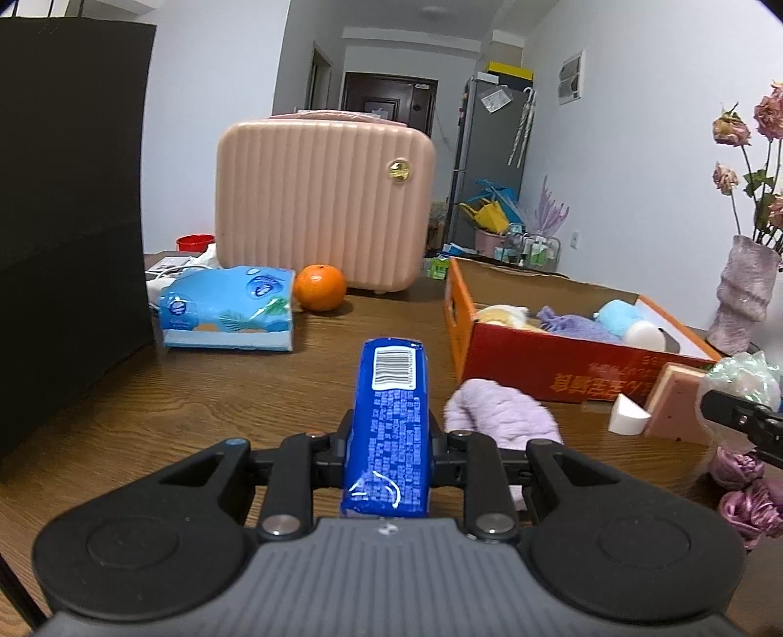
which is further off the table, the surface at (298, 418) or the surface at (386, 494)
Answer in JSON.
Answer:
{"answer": "surface at (386, 494)"}
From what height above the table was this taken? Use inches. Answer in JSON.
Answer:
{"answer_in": 7.2}
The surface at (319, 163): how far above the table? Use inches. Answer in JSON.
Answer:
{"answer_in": 7.0}
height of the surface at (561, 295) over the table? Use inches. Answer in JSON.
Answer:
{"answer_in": 1.7}
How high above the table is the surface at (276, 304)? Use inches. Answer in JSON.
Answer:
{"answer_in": 2.0}
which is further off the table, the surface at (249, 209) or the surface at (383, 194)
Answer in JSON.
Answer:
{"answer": "surface at (383, 194)"}
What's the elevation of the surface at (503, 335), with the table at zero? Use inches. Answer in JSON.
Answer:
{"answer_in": 2.5}
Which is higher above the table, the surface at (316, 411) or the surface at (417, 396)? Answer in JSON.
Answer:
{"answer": "surface at (417, 396)"}
